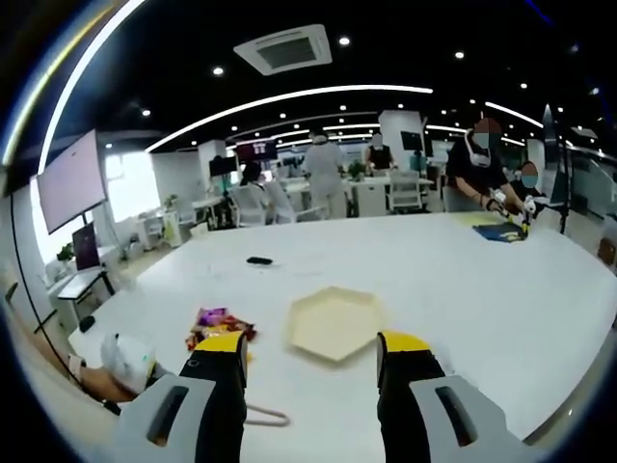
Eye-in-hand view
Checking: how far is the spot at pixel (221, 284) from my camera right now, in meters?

0.635 m

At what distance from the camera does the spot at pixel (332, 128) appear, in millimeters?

4906 mm

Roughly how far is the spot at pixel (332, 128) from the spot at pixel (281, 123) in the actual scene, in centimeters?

139.6 cm

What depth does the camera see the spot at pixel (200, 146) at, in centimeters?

511.4 cm

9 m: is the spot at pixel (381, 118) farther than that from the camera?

no

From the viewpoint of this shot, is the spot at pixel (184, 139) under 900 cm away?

yes

